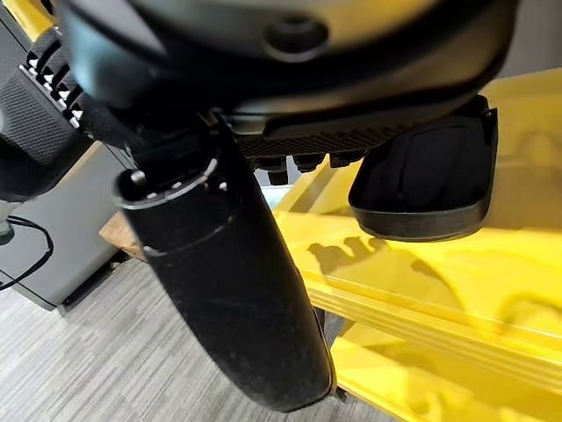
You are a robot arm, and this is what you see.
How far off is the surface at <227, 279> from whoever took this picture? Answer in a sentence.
I'd say 6.4cm.
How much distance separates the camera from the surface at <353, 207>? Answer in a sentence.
Its depth is about 33.9cm.
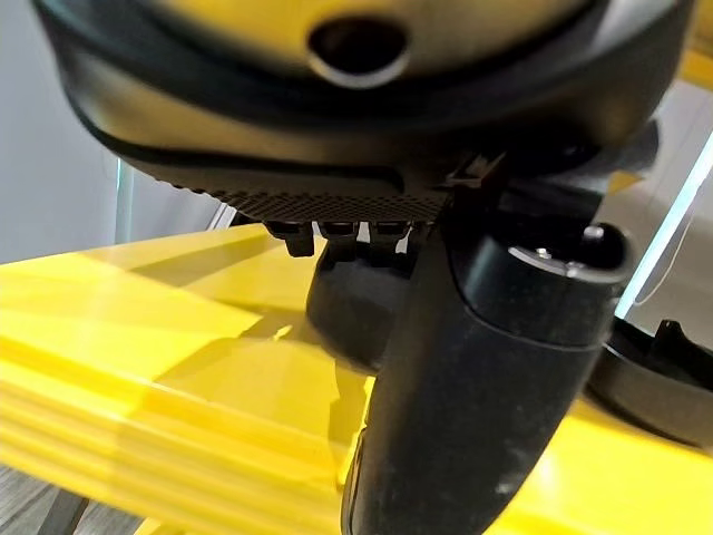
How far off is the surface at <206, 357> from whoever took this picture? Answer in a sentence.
I'd say 14.9cm.
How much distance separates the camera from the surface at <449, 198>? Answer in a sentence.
Its depth is about 6.3cm.
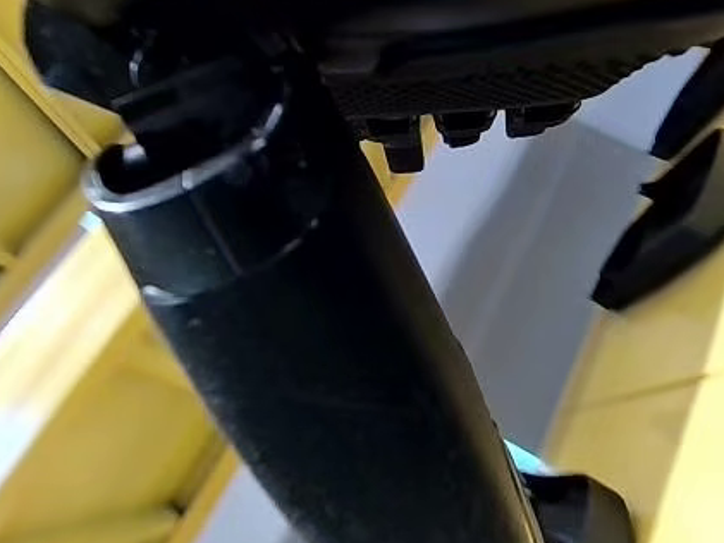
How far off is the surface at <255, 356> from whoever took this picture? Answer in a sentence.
I'd say 6.4cm.
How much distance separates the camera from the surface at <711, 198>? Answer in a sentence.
Its depth is about 43.2cm.
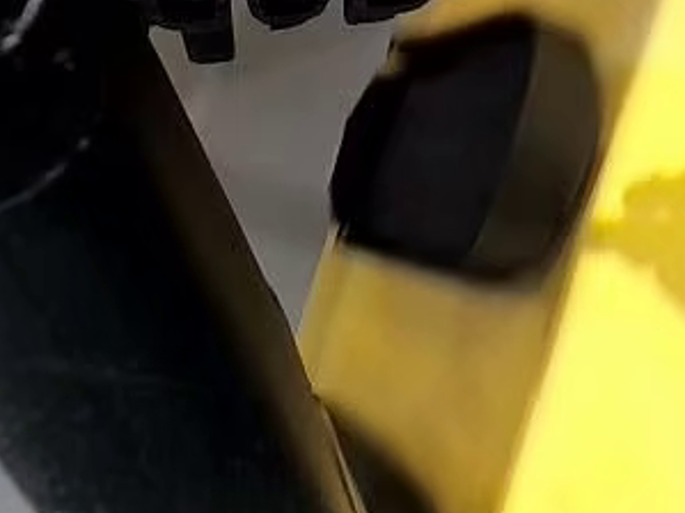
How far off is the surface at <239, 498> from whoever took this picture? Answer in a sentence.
I'd say 7.9cm.
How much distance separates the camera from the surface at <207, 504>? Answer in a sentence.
Its depth is about 7.7cm.
